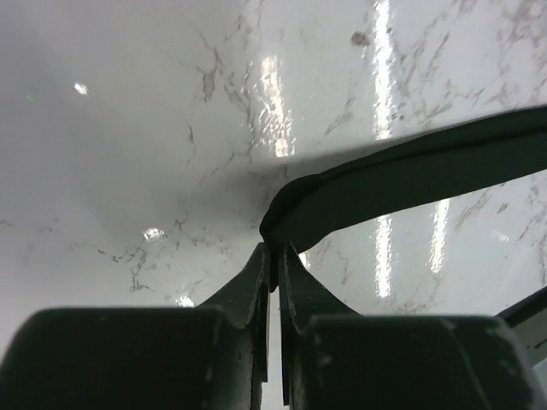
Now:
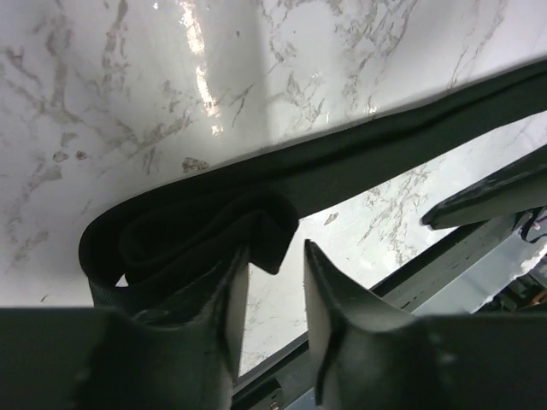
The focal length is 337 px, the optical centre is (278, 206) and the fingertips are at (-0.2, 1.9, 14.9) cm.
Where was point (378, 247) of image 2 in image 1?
[528, 253]
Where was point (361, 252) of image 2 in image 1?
[515, 254]
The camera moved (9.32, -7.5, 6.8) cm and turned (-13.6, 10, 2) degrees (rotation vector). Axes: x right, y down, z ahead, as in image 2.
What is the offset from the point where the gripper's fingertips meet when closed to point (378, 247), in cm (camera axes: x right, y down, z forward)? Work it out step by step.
In image 1: (528, 253)
Lens distortion: small
Corrected for the turn = (528, 253) rotated by (13.6, -10, -2) degrees = (446, 165)
Parallax in y = 165 - 247 = -82 px
Pixels from centre = 165 - 206 = -41 px
Depth = (focal length * move down - pixels from centre * move ahead) / parallax = (337 * (-7.5) - (-41) * 6.8) / (-82) = (-2527.5 - (-278.8)) / (-82) = -2248.7 / (-82) = 27.4 cm
Right of the camera = (x - centre x) * depth / focal length = (378 - 278) * 27.4 / 337 = 8.1 cm
Down from the camera = (y - centre y) * depth / focal length = (247 - 206) * 27.4 / 337 = 3.3 cm
From the fingertips = (right, down, depth) - fingertips = (8.1, 3.3, 27.4) - (-0.2, 1.9, 14.9) = (8.3, 1.4, 12.5) cm
Between the fingers? no
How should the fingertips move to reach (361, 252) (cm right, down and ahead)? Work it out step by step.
In image 1: (515, 254)
Lens distortion: small
Corrected for the turn = (515, 254) rotated by (13.6, -10, -2) degrees = (435, 166)
Parallax in y = 166 - 252 = -86 px
Pixels from centre = 166 - 206 = -40 px
Depth = (focal length * move down - pixels from centre * move ahead) / parallax = (337 * (-7.5) - (-40) * 6.8) / (-86) = (-2527.5 - (-272)) / (-86) = -2255.5 / (-86) = 26.2 cm
Right of the camera = (x - centre x) * depth / focal length = (361 - 278) * 26.2 / 337 = 6.5 cm
Down from the camera = (y - centre y) * depth / focal length = (252 - 206) * 26.2 / 337 = 3.6 cm
From the fingertips = (right, down, depth) - fingertips = (6.5, 3.6, 26.2) - (-0.2, 1.9, 14.9) = (6.7, 1.7, 11.3) cm
Between the fingers? no
